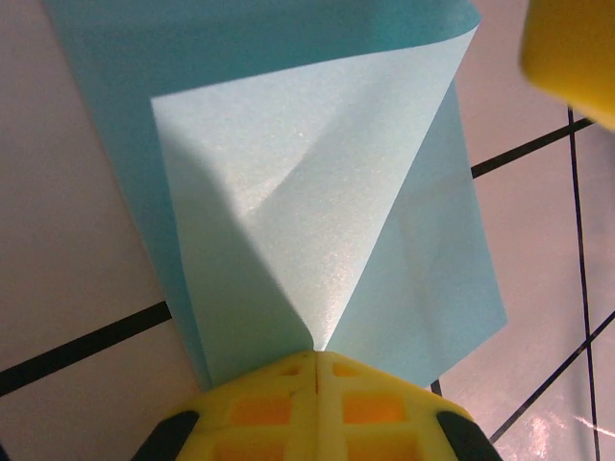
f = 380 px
The point at (15, 201) vs the sheet near (288, 192): is the first one nearer the camera? Reply YES or NO.

YES.

The point at (268, 236) vs the point at (429, 413): is the first one nearer the camera? Reply YES or NO.

NO.

The point at (219, 290) vs the point at (392, 64): is the first one nearer the camera? Reply YES or NO.

YES.

Give me the range from the camera to the point at (187, 405). (Unit: inches)

2.6 inches.

Quick sanity check: the point at (80, 60) more than 1.4 inches out from the camera? Reply YES or NO.

YES.

The point at (268, 236) from the sheet near (288, 192), distance? (Unit: inches)

0.4 inches.

